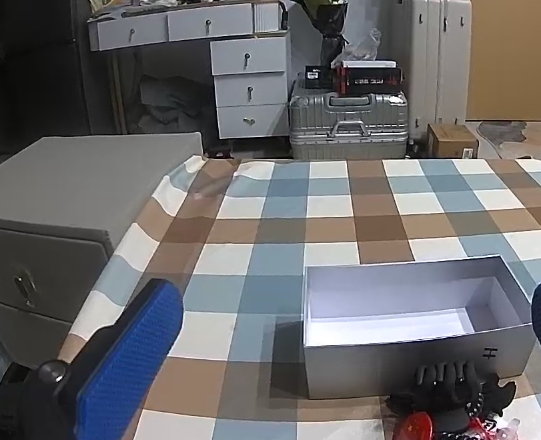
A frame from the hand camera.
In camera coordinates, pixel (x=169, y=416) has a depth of 0.304 m.
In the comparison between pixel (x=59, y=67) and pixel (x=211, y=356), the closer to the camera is pixel (x=211, y=356).
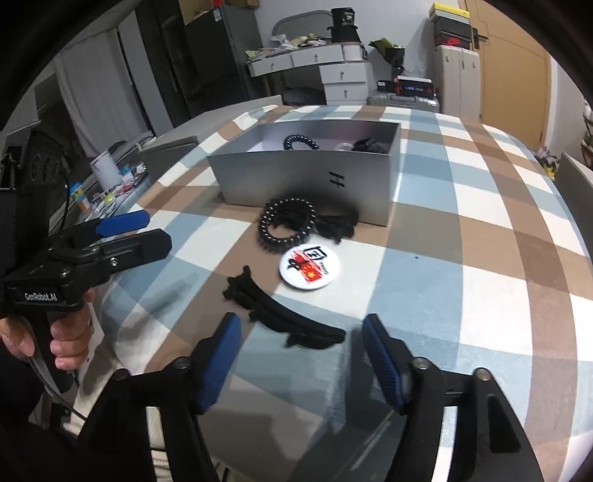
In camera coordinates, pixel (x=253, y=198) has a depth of 0.230 m.
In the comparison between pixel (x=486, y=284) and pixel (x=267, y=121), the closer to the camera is pixel (x=486, y=284).
